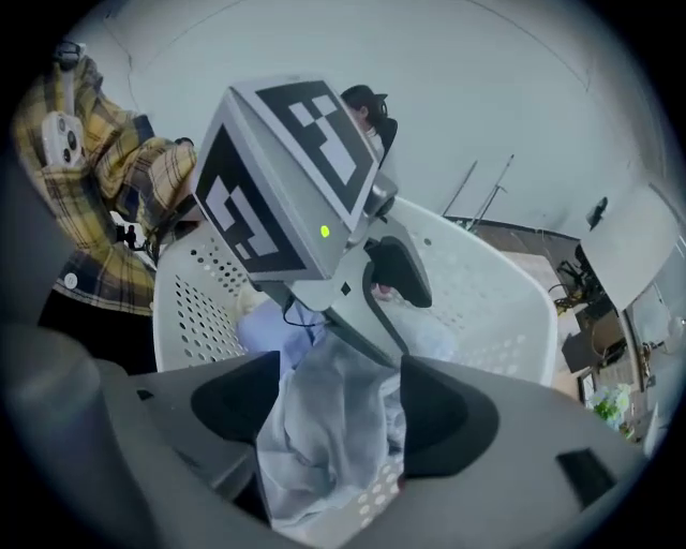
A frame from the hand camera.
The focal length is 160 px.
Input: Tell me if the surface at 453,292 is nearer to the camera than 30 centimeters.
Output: yep
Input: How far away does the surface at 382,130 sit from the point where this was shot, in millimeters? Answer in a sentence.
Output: From the lens, the surface at 382,130 is about 618 millimeters away.
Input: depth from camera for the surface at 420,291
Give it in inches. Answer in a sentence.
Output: Looking through the camera, the surface at 420,291 is about 6 inches away.
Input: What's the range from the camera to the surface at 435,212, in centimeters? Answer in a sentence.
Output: In camera coordinates, the surface at 435,212 has a depth of 148 centimeters.
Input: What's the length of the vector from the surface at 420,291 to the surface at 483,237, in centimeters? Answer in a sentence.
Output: The distance separating the surface at 420,291 and the surface at 483,237 is roughly 198 centimeters.
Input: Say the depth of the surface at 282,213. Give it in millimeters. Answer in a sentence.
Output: The surface at 282,213 lies at roughly 49 millimeters from the camera.
